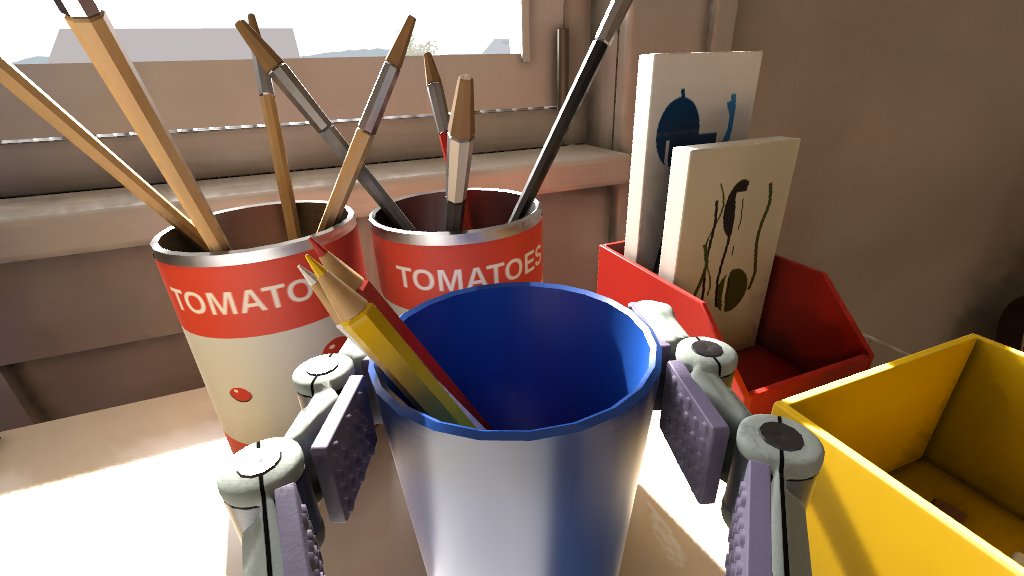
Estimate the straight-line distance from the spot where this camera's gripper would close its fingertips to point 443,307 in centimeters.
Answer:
3.2

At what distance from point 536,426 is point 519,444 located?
93 millimetres

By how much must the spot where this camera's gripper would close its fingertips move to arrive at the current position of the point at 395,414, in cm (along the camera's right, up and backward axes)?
(-2.7, -0.7, 3.7)

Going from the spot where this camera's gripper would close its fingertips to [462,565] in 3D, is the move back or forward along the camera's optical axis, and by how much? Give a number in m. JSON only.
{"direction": "back", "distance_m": 0.023}

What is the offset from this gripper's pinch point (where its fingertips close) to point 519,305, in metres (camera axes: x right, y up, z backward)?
(0.002, 0.015, -0.024)

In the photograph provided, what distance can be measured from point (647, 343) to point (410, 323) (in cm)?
7.2

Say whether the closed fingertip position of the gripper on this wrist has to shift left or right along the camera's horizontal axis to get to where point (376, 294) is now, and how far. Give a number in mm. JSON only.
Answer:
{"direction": "left", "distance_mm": 36}

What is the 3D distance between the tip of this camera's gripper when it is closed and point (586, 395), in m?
0.040

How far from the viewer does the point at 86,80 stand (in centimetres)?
40.4

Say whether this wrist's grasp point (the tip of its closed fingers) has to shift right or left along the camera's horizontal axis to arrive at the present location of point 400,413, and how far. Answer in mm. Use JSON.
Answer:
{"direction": "left", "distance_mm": 26}

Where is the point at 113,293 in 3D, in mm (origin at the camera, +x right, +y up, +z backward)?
(-378, -5, -424)

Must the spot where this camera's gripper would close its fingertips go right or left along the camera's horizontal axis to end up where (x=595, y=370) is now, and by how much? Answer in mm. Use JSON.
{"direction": "right", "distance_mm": 28}

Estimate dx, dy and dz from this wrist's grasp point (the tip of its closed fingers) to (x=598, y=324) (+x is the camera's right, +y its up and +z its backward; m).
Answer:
(0.028, 0.009, -0.012)

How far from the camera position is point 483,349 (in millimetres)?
167

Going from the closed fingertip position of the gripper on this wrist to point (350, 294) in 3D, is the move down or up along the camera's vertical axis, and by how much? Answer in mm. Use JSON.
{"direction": "up", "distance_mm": 20}

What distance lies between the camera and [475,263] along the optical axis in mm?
212

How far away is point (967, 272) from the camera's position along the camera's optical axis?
99.8cm

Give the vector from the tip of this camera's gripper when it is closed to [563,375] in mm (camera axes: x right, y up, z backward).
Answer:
(18, -11, -29)

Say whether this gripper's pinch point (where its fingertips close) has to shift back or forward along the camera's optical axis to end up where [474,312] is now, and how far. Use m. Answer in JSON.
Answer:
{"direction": "forward", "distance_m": 0.022}

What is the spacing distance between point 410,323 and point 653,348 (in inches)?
2.91
